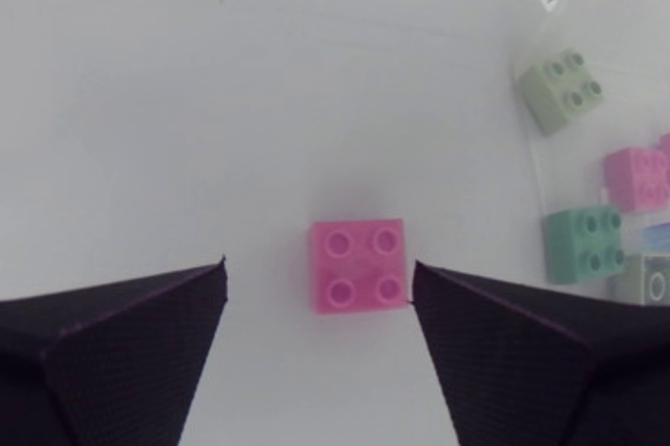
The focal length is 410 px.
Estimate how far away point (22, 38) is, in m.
0.157
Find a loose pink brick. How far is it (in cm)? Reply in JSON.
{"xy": [360, 264], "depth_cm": 13.3}
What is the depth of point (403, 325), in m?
0.148
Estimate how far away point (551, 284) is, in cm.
15.9
